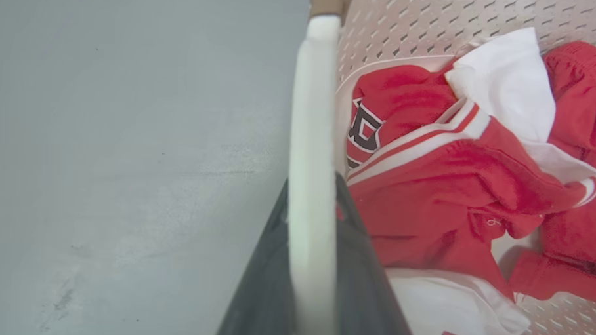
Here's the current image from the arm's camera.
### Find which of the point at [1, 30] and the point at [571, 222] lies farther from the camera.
Probably the point at [1, 30].

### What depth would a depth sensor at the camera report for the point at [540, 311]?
Close to 24 centimetres.

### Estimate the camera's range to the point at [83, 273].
27 centimetres.

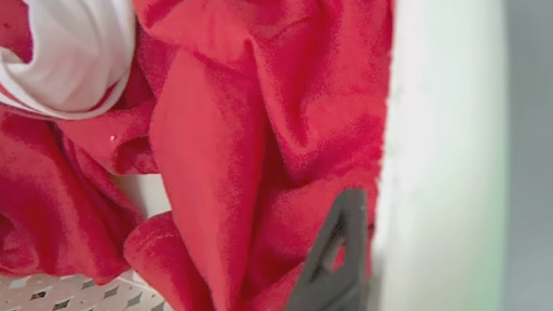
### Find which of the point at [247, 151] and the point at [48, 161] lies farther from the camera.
Probably the point at [48, 161].

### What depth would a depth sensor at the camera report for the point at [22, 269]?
Close to 26 centimetres.

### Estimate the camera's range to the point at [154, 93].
23 centimetres.

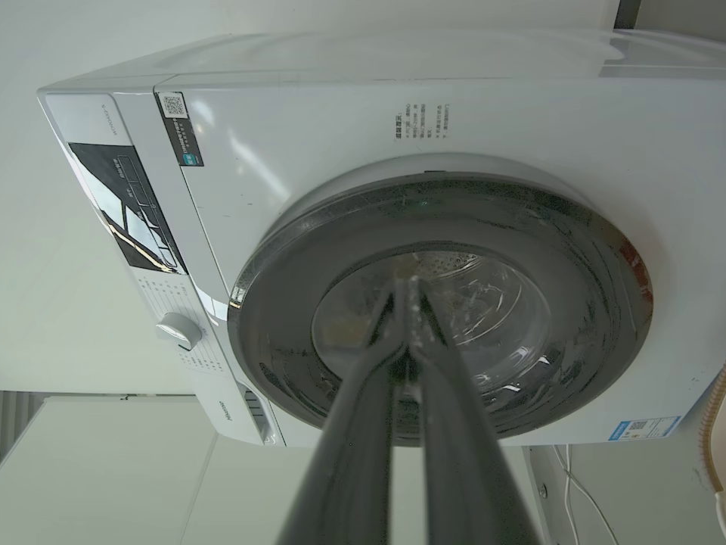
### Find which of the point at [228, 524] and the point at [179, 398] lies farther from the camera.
Probably the point at [179, 398].

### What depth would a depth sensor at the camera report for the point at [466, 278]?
Close to 48 centimetres.

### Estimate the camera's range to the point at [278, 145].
35 centimetres.

